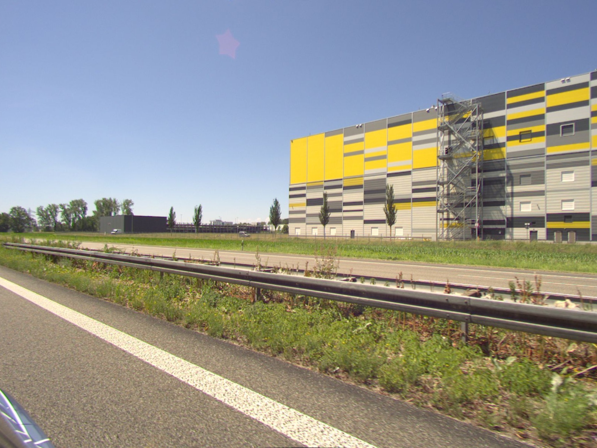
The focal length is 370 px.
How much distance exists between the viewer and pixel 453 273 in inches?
633

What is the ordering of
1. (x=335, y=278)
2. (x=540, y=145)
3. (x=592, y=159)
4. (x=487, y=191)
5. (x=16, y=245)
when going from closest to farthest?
(x=335, y=278) < (x=16, y=245) < (x=592, y=159) < (x=540, y=145) < (x=487, y=191)

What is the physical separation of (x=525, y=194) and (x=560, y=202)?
18.4 feet

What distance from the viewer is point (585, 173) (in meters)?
61.0

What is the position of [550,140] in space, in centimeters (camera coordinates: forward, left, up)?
(6463, -4466, 1435)

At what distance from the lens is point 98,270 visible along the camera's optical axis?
1256 cm

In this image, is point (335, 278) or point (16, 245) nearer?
point (335, 278)

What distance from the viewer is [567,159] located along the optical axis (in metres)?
62.9

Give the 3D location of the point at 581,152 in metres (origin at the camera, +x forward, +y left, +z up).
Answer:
(61.48, -47.63, 11.62)

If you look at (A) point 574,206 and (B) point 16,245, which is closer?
(B) point 16,245

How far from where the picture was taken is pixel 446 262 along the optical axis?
79.8 ft

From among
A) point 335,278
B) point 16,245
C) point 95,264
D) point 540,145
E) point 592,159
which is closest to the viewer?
point 335,278

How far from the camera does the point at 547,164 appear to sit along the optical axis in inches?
2551

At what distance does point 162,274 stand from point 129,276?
3.42 ft

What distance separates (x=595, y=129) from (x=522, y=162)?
1138 cm

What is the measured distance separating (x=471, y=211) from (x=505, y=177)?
8494 mm

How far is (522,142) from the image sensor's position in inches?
2668

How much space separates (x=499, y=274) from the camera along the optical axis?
16.0 m

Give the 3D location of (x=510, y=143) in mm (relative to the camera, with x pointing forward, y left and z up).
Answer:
(69073, -39966, 14770)

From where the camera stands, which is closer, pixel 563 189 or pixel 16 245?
pixel 16 245

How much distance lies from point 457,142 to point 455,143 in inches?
20.4

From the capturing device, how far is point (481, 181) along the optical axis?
71.7m

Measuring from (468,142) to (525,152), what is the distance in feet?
35.1
